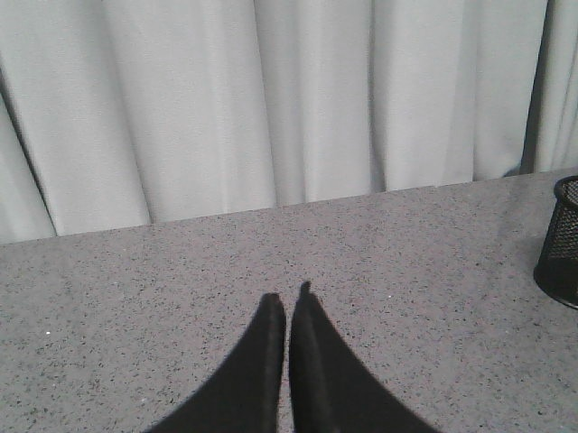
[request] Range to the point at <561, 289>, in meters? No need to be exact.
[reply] about 0.40 m
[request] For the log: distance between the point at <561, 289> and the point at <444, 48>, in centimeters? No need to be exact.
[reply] about 29 cm
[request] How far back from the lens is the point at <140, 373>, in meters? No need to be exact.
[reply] about 0.35 m
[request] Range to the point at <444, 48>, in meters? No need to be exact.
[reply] about 0.52 m
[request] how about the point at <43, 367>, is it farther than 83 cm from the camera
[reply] no
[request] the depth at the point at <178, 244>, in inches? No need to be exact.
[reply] about 20 in
